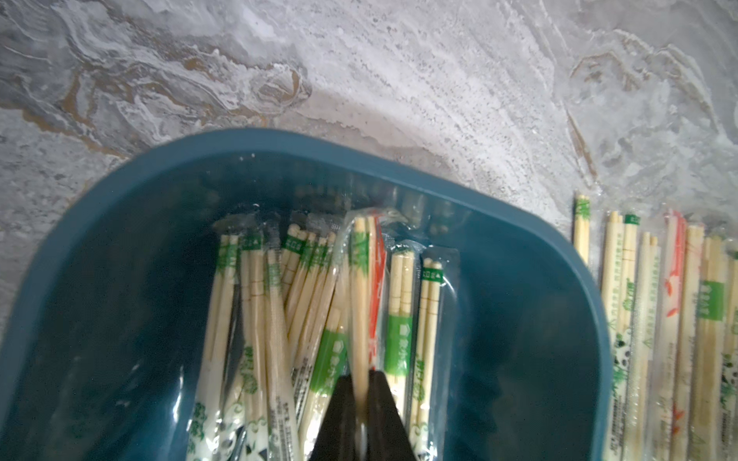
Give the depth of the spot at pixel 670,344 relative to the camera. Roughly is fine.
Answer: From the viewpoint of this photo, the spot at pixel 670,344 is 0.19 meters away.
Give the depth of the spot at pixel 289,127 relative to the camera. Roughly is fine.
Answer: From the viewpoint of this photo, the spot at pixel 289,127 is 0.13 meters away.
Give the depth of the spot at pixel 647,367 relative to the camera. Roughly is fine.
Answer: From the viewpoint of this photo, the spot at pixel 647,367 is 0.18 meters away.
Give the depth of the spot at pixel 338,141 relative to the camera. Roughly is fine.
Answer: From the viewpoint of this photo, the spot at pixel 338,141 is 0.13 meters away.
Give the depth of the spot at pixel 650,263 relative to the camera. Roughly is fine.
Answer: From the viewpoint of this photo, the spot at pixel 650,263 is 0.19 meters away.
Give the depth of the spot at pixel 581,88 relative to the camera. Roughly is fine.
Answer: From the viewpoint of this photo, the spot at pixel 581,88 is 0.18 meters away.
